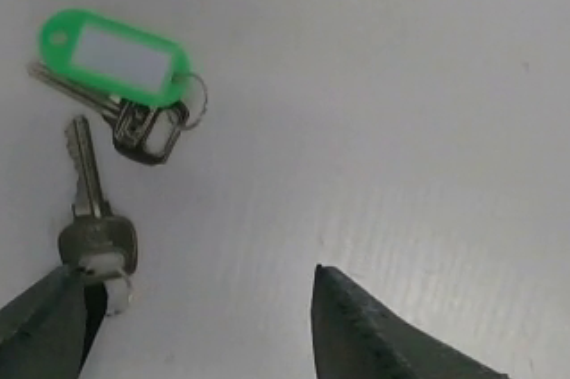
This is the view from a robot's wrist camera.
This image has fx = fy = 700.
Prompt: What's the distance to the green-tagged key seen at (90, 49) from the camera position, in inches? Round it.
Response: 8 in

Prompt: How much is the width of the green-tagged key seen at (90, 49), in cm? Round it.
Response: 2 cm

